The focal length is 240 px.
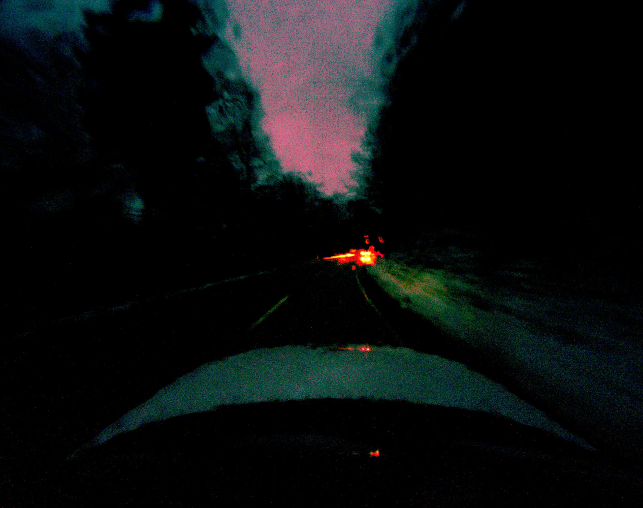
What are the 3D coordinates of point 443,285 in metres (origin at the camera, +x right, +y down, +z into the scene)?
(3.80, 1.07, 7.80)

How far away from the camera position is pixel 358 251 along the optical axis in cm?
6097

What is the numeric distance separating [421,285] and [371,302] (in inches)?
111

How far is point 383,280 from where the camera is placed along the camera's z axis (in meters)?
12.9

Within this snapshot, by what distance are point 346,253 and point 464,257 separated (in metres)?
56.2

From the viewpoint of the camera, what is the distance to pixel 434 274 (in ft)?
29.7

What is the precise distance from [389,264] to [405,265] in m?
4.87

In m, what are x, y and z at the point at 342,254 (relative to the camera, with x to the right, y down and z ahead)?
(4.31, 0.49, 61.00)

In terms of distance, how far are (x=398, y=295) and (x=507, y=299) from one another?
9.58 feet

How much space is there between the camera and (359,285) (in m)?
11.3

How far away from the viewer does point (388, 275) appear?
49.5 feet

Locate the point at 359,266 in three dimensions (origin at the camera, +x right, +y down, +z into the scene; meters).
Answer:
(3.39, 1.42, 24.66)

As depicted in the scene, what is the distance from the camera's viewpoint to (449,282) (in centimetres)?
767

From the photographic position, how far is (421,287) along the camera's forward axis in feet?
29.4

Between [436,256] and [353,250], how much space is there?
62026 mm

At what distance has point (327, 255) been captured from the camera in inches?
2084

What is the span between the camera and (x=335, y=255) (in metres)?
59.0
